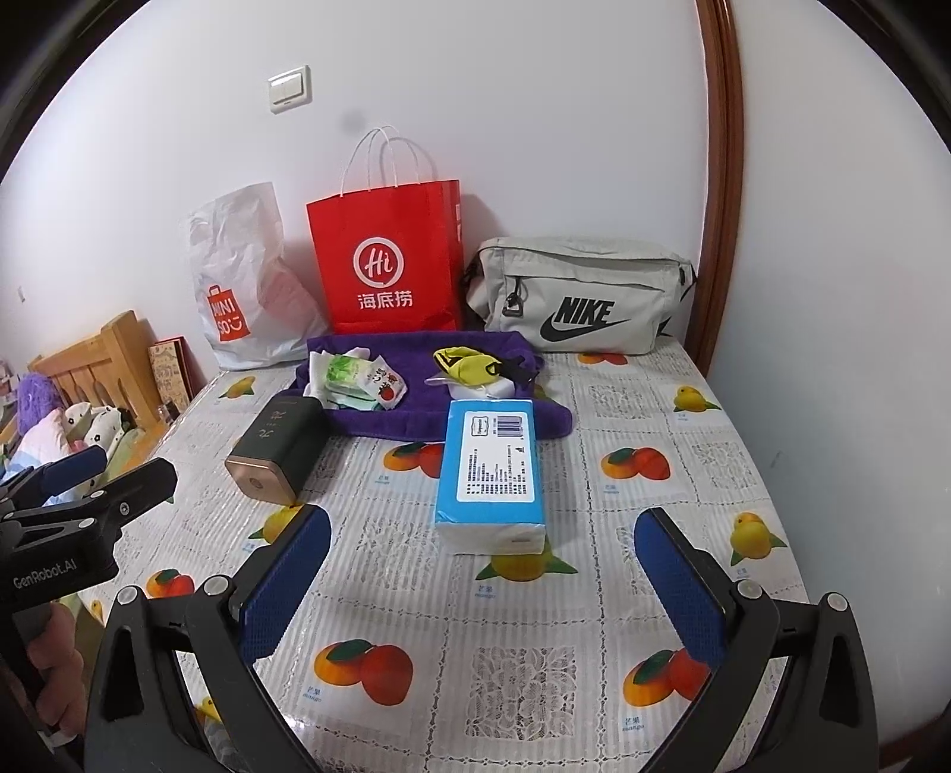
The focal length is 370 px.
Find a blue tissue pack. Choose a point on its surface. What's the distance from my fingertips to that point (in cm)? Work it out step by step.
Where the fingertips would meet: pixel (486, 505), depth: about 12.9 cm
Blue tissue pack: pixel (490, 511), depth: about 28.4 cm
Forward = object depth - fingertip depth = 28.4 - 12.9 = 15.5 cm
Right of the fingertips: about 0.5 cm
Down from the fingertips: about 4.9 cm
Total distance = sqrt(forward^2 + right^2 + down^2) = sqrt(15.5^2 + 0.5^2 + 4.9^2) = 16.3 cm
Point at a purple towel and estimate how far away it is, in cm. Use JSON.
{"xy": [556, 417], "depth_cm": 42.6}
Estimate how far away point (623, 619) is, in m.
0.247
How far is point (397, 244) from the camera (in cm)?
51.1
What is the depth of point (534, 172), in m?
0.545
